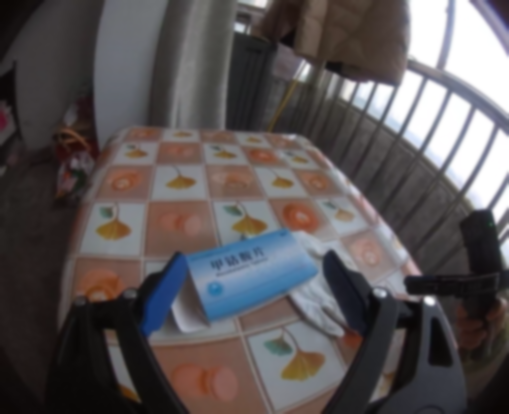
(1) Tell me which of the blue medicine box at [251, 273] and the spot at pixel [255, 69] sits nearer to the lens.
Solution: the blue medicine box at [251, 273]
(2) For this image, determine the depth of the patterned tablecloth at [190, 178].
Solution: ~329mm
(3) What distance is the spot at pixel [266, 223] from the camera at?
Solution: ~294mm
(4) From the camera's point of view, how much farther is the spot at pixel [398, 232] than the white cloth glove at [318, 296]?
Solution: ~681mm
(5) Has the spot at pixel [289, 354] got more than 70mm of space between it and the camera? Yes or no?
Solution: yes
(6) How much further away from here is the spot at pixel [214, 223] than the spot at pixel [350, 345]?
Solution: ~100mm
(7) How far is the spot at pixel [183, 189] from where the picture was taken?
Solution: ~304mm
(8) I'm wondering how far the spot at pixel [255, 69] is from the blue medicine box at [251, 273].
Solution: ~897mm
